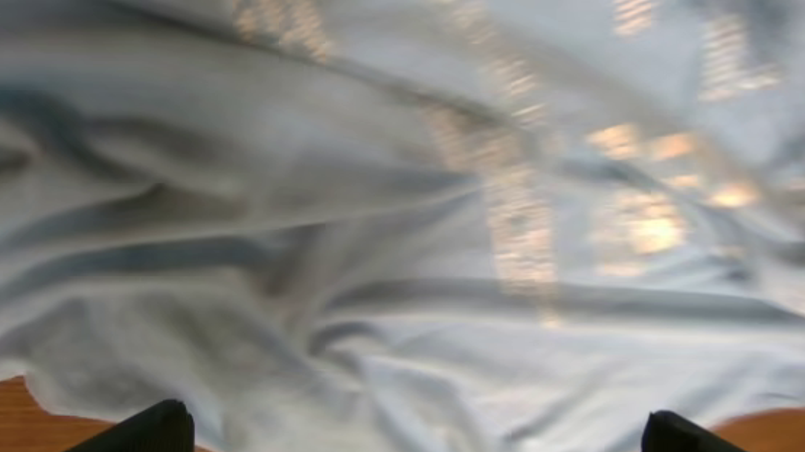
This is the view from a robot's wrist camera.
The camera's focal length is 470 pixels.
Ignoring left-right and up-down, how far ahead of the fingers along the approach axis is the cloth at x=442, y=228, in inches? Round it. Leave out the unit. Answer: 4
